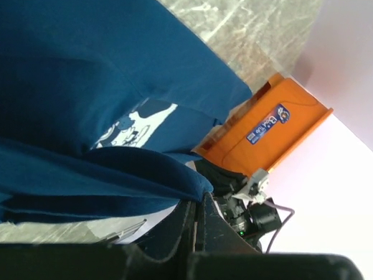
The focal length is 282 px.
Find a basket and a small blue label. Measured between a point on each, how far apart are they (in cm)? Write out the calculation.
Basket: at (298, 126), depth ~ 67.6 cm
Small blue label: at (271, 124), depth ~ 68.8 cm
Gap in the image plane ~ 6.4 cm
Depth gap = 68.8 - 67.6 = 1.2 cm
Straight-line distance = sqrt(gap in the image plane**2 + depth gap**2) = sqrt(6.4**2 + 1.2**2) = 6.5 cm
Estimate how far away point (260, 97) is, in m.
0.71
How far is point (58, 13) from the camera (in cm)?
14.6
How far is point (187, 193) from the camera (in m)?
0.14
